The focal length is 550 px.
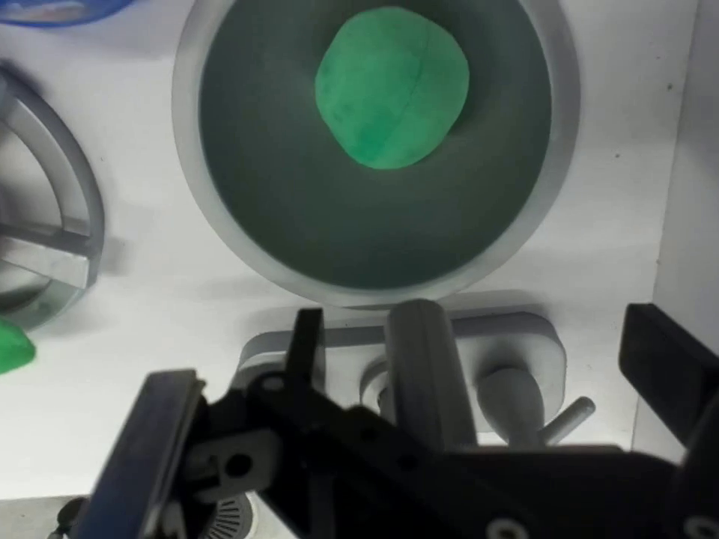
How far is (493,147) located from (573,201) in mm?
45

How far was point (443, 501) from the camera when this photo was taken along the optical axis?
0.243 feet

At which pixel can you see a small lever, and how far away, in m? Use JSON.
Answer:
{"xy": [516, 401], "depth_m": 0.233}

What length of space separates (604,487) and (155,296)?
22.9cm

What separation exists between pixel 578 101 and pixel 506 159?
0.04m

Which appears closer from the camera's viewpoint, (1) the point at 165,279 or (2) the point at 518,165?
(2) the point at 518,165

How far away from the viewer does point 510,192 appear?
233 mm

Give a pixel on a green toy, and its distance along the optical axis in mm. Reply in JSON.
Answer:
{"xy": [392, 85], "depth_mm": 214}

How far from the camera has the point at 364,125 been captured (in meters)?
0.23

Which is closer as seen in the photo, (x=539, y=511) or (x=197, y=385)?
(x=539, y=511)

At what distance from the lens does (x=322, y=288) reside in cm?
25.5

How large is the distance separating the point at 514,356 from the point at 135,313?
0.599 ft

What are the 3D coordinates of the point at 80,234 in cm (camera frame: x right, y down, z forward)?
(-12.1, -1.5, 24.3)

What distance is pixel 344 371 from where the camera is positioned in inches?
10.19

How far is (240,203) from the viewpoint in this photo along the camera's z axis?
0.24 metres

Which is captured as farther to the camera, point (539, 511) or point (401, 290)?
point (401, 290)

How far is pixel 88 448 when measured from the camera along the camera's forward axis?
31.0 centimetres

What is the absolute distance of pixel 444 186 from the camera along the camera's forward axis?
0.780ft

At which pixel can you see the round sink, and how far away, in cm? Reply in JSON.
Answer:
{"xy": [377, 239], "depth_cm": 24.8}

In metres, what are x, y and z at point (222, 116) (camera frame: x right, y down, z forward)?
(-0.057, -0.063, 0.230)
